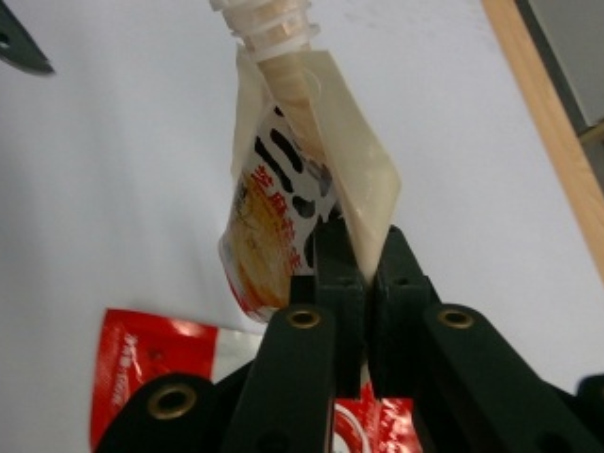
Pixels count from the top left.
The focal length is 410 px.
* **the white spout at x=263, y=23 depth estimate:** 8.1 cm
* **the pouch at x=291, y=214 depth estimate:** 11.9 cm
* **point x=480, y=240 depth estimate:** 35.4 cm
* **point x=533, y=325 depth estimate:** 34.2 cm
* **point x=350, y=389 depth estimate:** 8.0 cm
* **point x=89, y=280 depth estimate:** 25.7 cm
